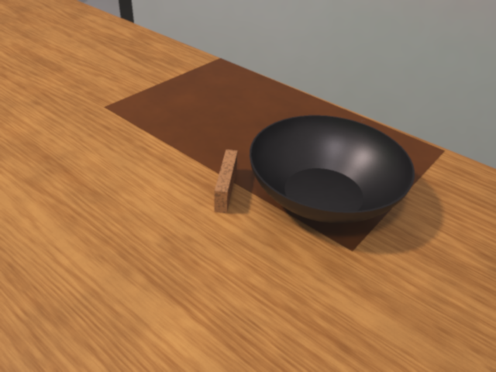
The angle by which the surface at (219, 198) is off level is 90 deg.
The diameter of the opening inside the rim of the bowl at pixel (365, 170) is 142 millimeters.
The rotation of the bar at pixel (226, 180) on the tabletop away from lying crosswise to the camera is 83 deg.
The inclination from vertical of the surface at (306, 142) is 44 deg.
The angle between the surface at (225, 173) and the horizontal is 0 deg.
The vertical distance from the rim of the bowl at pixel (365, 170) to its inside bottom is 40 millimeters.
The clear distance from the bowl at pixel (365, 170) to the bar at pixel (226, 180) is 20 millimeters.
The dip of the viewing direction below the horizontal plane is 39 deg.
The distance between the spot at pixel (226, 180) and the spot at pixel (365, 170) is 139 millimeters.
